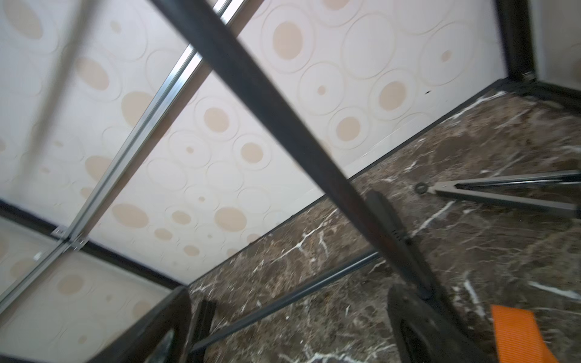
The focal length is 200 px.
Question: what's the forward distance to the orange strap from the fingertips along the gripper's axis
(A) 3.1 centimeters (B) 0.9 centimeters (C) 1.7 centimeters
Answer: A

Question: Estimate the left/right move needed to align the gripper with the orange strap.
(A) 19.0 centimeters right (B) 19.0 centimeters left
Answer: A

